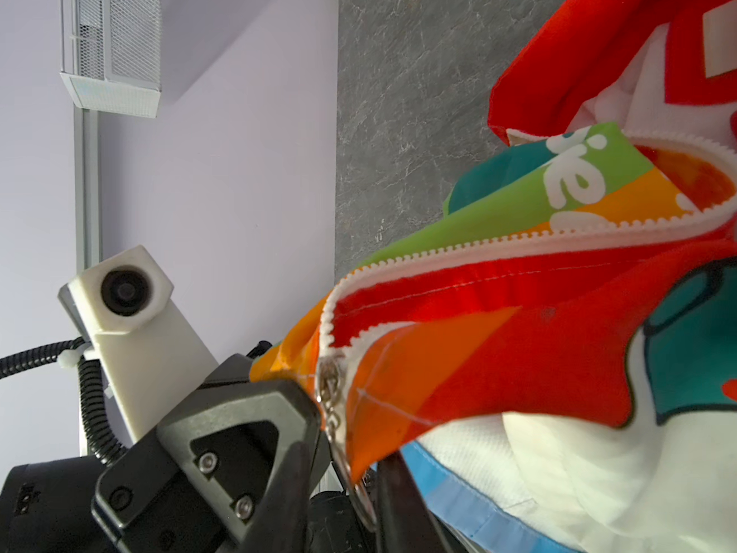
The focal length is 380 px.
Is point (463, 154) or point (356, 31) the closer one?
point (463, 154)

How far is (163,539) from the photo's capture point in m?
0.14

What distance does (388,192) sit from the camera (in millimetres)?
504

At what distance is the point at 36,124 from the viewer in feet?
1.58

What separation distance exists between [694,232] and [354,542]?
410 mm

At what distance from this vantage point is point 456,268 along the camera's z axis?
129mm

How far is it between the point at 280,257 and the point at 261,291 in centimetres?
6.7

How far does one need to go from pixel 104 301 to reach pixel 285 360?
0.285 ft

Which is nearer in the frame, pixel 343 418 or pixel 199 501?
pixel 343 418

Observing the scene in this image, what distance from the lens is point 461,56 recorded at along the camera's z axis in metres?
0.38

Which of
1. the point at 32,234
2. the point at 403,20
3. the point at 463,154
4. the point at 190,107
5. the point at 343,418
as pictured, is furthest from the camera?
the point at 190,107

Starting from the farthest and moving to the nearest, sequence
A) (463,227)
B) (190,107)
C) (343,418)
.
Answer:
1. (190,107)
2. (463,227)
3. (343,418)

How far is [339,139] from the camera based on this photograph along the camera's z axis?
2.070ft

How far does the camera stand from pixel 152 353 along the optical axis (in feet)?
0.53

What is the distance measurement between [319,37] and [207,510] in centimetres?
72.8

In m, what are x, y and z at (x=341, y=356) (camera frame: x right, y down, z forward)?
(-0.008, 0.020, 0.104)

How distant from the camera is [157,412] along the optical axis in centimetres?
15.9

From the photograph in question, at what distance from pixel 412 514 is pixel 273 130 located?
0.67 metres

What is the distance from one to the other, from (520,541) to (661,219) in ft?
0.52

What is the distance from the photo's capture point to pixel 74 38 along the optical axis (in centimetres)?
37.2

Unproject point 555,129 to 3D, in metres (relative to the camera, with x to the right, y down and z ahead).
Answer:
(0.131, -0.098, 0.268)

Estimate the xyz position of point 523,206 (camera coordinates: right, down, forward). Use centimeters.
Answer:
(5.9, -2.6, 14.7)

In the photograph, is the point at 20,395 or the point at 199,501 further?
the point at 20,395
